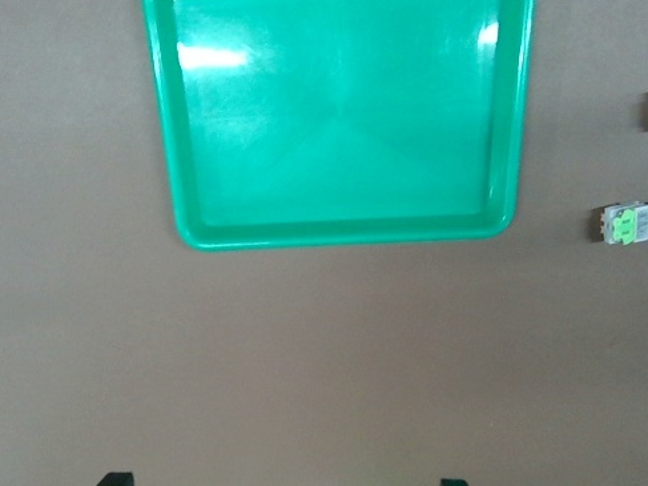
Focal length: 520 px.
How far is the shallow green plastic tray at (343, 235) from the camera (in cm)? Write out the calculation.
Physical size ≈ 33.7 cm
Edge pixels: (160, 119), (523, 119)
Size in the image = 523 - 160 = 363 px
Depth = focal length · physical size / size in the image = 520 · 33.7 / 363 = 48.3 cm
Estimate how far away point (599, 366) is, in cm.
61.1
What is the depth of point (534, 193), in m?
0.530
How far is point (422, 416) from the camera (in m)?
0.634
